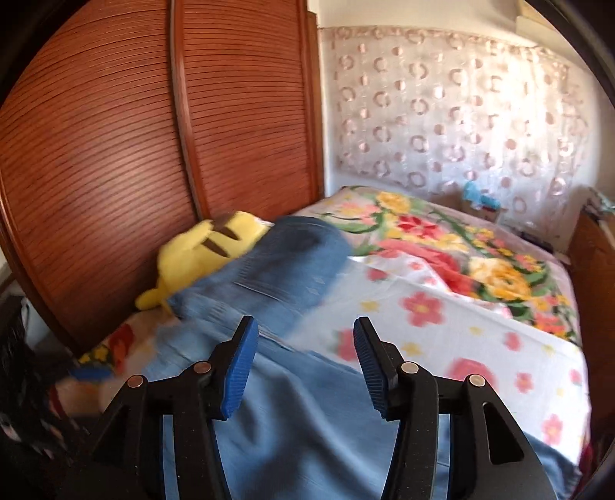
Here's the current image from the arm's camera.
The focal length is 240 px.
the spot at <436, 173> or the spot at <347, 167> nearer to camera
Tell me briefly.
Answer:
The spot at <436, 173> is closer to the camera.
Does the spot at <428, 310> lie beyond 200 millimeters of the camera?
Answer:
Yes
Need depth of the spot at <280, 123> from the camera. Measure in mm. Tell me briefly.
Answer:
The depth is 919 millimeters.
Judge whether the spot at <416, 361> lies more than 600 millimeters away from the camera.
Answer:
No
Guess how far the spot at <171, 193> is from the lens. Measure in mm. Tell me briefly.
Answer:
About 655 millimeters from the camera.
